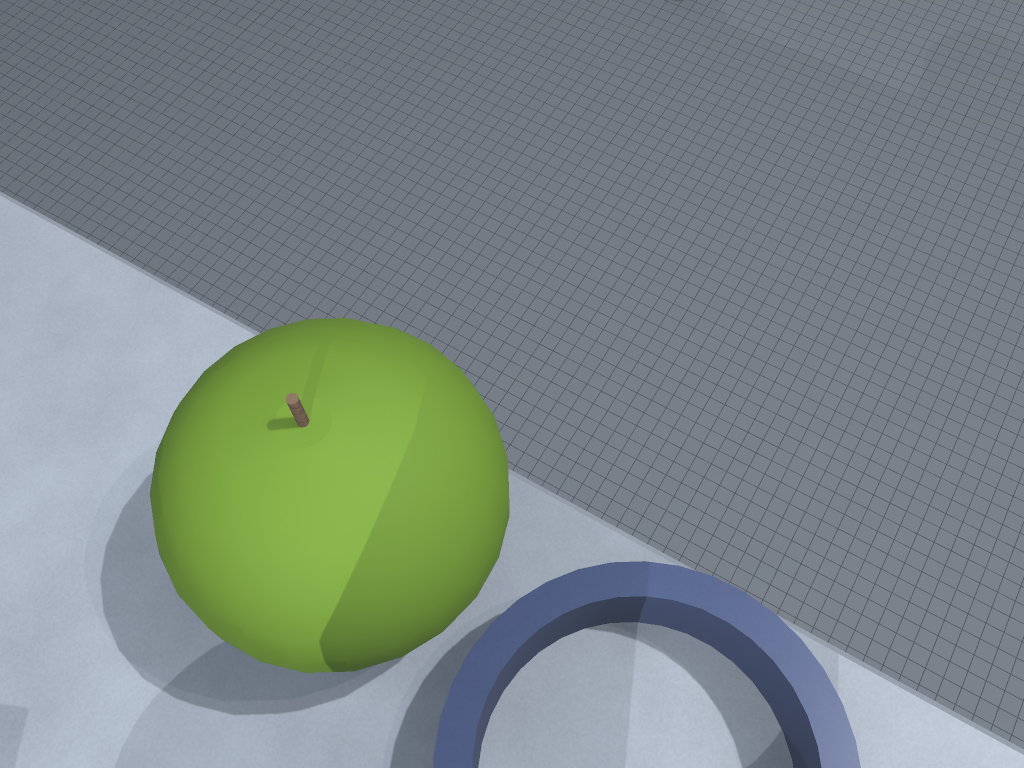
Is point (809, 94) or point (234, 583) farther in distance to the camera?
point (809, 94)

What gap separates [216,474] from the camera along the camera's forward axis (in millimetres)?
196

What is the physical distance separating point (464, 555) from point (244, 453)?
5.0 cm

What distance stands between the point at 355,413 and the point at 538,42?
1104 millimetres

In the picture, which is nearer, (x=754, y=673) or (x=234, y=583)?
(x=234, y=583)

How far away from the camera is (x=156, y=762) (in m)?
0.238

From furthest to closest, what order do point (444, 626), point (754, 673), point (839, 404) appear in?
point (839, 404)
point (754, 673)
point (444, 626)

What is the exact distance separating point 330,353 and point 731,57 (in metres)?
1.106

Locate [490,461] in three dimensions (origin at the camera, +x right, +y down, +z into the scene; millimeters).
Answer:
(-5, 17, 215)

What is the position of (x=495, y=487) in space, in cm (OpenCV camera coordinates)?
(-0.4, 2.3, 21.4)

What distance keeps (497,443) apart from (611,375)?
778 millimetres

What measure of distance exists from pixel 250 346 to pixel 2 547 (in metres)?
0.108

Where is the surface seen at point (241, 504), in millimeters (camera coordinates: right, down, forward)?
(-53, 24, 193)

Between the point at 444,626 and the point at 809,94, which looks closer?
the point at 444,626

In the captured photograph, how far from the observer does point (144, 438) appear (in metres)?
0.279

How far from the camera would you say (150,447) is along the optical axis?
0.912 ft

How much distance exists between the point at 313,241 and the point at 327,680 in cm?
87.9

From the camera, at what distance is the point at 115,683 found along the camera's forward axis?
247 millimetres

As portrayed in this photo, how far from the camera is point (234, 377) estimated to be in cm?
20.7

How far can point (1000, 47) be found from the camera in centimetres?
119.5

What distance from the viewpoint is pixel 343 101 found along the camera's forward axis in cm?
117.3

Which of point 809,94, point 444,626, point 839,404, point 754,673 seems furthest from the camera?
point 809,94

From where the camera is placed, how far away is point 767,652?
0.224 metres
